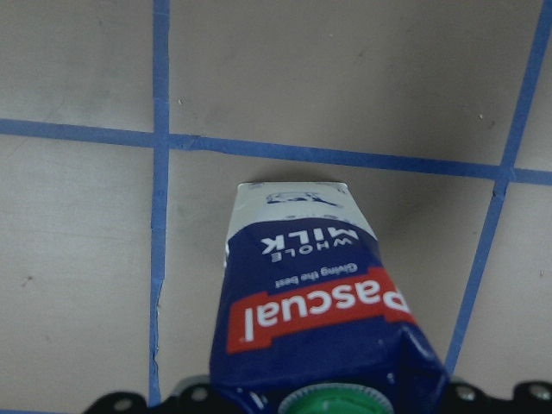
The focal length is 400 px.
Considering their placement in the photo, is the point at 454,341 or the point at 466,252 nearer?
the point at 466,252

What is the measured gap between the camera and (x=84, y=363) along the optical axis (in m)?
0.319

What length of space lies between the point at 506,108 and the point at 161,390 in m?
0.335

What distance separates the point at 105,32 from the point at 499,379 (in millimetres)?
397

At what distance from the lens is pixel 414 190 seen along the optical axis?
0.926 feet

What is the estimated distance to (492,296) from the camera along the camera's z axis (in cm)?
31.1

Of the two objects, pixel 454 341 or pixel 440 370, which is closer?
pixel 440 370

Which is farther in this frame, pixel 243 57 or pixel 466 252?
pixel 466 252

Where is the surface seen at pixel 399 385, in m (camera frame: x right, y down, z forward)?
(0.036, 0.052, 0.118)

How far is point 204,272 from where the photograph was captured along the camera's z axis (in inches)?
11.69

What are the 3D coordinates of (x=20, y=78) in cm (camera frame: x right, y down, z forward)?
(-16.2, -8.1, 25.0)

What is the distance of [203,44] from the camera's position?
24.8 cm

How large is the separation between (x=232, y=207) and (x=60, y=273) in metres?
0.137

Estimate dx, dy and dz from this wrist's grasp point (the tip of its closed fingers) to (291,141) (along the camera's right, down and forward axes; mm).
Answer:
(-2, -102, 108)

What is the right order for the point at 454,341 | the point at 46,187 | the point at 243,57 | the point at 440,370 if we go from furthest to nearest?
the point at 454,341
the point at 46,187
the point at 243,57
the point at 440,370

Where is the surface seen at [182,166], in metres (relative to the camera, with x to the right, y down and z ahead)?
(-0.065, -0.027, 0.272)

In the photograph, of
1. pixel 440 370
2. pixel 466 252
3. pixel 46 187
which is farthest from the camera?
pixel 466 252

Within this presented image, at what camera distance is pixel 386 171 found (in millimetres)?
277

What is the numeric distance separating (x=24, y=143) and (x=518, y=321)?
15.26 inches

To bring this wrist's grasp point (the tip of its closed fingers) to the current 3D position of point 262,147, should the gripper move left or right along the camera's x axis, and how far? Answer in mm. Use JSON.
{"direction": "left", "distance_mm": 22}

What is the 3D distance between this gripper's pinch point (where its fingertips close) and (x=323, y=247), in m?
0.042

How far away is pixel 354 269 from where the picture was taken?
149mm

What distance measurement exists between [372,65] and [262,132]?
0.268 ft

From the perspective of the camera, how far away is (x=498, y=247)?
29.8 centimetres

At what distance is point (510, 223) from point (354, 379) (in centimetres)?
23.5

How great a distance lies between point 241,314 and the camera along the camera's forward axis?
0.139 meters

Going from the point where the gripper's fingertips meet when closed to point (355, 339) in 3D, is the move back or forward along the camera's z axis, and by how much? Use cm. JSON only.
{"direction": "back", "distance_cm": 3.9}
